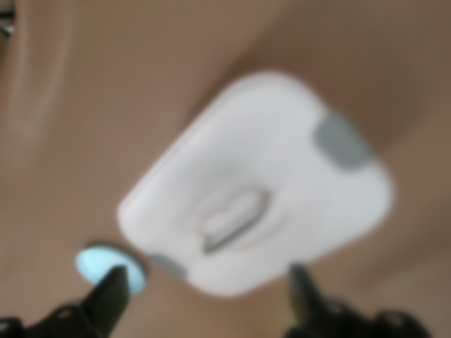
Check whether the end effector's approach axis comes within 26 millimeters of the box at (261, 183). No.
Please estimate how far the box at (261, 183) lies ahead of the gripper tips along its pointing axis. Roughly 156 millimeters.
